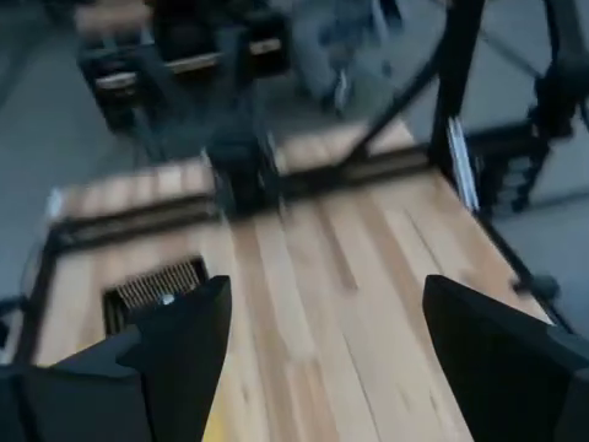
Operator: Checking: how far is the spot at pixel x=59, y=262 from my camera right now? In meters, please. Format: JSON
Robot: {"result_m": 0.689}
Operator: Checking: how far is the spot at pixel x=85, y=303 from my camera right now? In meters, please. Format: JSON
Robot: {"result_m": 0.625}
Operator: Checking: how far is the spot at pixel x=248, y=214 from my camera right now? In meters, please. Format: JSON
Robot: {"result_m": 0.730}
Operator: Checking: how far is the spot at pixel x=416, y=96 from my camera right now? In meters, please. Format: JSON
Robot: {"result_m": 0.649}
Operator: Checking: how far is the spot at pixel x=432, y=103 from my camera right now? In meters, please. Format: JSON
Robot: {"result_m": 0.748}
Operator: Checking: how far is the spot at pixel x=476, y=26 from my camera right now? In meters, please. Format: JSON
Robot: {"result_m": 0.572}
